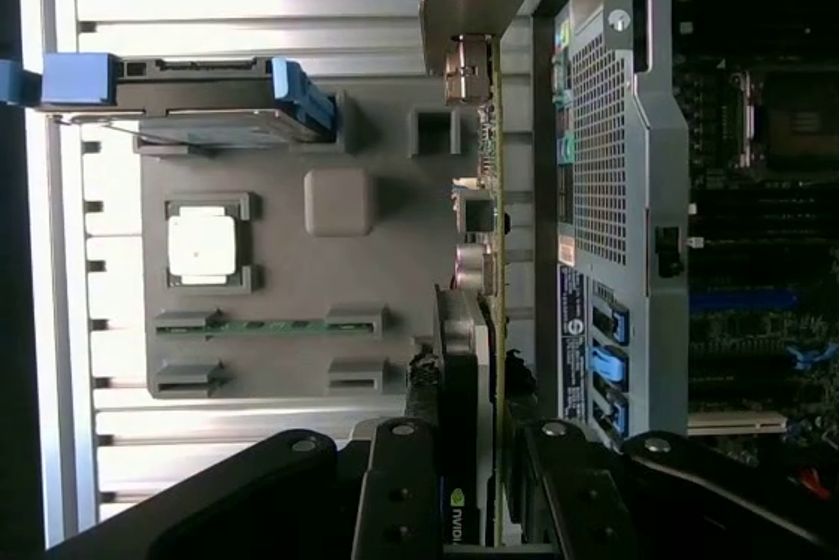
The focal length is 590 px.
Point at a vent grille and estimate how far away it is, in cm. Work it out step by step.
Location: (599, 70)
Endpoints: (599, 36), (599, 256)
Size in the image = 256 - 36 = 220 px
Actual size ≈ 11.1 cm
Distance from the camera = focal length · actual size / size in the image = 590 · 11.1 / 220 = 29.8 cm
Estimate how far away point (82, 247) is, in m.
0.40
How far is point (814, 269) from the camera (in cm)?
39.0
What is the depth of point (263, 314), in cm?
39.5
